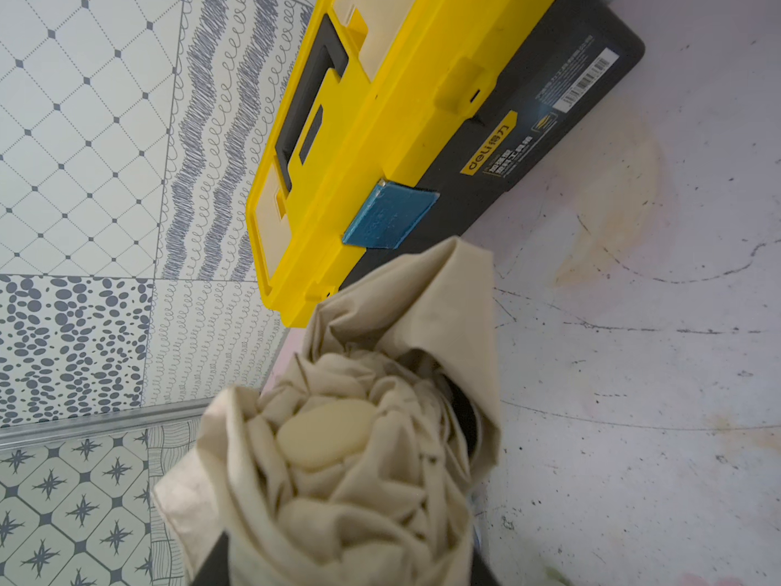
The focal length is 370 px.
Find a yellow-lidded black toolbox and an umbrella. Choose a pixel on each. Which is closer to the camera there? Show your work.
Yellow-lidded black toolbox: at (385, 107), depth ≈ 22.7 cm
Umbrella: at (329, 479), depth ≈ 6.7 cm
Comparison: 6.7 < 22.7
Answer: umbrella
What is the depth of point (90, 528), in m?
0.69
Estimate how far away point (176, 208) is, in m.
0.54
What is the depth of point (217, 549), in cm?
7.0
